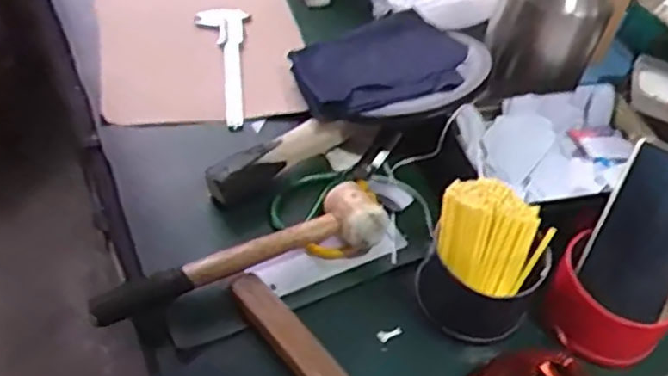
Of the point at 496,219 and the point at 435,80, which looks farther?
the point at 435,80

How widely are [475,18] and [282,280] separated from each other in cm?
44.1

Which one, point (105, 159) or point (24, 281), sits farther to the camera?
point (24, 281)

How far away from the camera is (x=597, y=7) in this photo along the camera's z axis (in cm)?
68.9

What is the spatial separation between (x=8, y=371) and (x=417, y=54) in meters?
1.125

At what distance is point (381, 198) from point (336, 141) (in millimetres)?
78

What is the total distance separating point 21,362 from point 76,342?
0.399 feet

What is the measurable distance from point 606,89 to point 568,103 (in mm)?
46

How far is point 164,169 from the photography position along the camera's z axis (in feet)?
2.225

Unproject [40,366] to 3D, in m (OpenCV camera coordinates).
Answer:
(-0.611, 0.372, 1.345)

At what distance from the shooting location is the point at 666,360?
21.93 inches

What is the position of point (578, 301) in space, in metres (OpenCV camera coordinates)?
(0.211, 0.098, 0.548)

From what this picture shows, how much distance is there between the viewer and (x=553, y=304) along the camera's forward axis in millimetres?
552

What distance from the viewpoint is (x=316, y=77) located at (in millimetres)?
731

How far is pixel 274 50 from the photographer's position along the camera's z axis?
885mm

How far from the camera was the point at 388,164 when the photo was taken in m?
0.685

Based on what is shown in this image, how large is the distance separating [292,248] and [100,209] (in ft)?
0.649

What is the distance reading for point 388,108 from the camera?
0.636 metres

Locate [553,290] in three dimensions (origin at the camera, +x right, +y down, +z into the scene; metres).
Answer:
(0.190, 0.089, 0.554)

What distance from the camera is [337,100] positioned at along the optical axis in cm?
64.6

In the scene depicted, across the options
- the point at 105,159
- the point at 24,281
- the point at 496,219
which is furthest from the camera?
the point at 24,281

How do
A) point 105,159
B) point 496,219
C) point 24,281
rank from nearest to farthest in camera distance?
point 496,219, point 105,159, point 24,281
